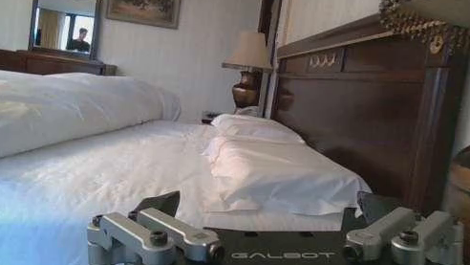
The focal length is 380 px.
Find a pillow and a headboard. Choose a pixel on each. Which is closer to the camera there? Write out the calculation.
Pillow: at (273, 176), depth ≈ 97.4 cm
Headboard: at (372, 98), depth ≈ 123.6 cm
Compare the depths: 97.4 < 123.6
Answer: pillow
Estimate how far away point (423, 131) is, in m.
0.882
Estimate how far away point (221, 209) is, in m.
0.915
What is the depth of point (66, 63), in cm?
370.3
